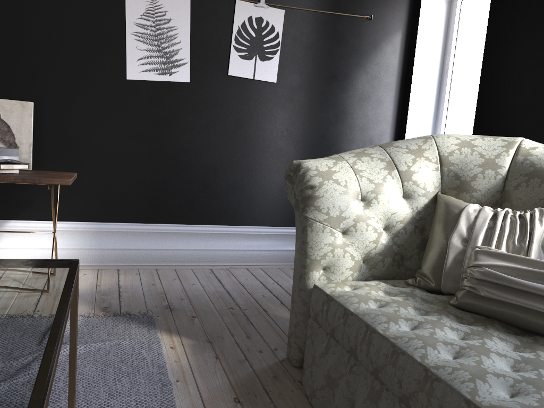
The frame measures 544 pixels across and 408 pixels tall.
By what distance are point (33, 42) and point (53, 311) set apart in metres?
2.81

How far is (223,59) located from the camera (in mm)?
3676

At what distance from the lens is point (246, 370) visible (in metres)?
2.10

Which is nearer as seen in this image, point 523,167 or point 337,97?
point 523,167

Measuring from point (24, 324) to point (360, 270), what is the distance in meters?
1.48

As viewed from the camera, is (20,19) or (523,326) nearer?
(523,326)

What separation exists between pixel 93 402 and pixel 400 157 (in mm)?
1672

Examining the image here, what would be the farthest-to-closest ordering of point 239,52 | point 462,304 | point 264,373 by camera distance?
point 239,52 → point 264,373 → point 462,304

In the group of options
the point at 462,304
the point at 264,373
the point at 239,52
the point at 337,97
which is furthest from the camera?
the point at 337,97

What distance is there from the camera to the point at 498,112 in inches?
126

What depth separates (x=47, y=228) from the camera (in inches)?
135

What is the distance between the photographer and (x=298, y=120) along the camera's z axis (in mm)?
3953

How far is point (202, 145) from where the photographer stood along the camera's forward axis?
12.2 feet

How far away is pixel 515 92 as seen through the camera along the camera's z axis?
10.1ft

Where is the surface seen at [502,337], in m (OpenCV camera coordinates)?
(0.73, 0.39, 1.49)

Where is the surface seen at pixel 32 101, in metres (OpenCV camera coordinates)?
(-1.68, -0.78, 3.30)

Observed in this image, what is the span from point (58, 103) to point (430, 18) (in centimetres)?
313

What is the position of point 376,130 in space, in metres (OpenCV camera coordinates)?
(0.94, -0.74, 4.21)

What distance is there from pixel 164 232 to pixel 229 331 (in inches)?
55.9

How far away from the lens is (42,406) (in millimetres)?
721

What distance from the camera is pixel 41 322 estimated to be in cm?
103

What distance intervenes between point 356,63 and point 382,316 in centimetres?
294

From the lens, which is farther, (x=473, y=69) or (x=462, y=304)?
(x=473, y=69)
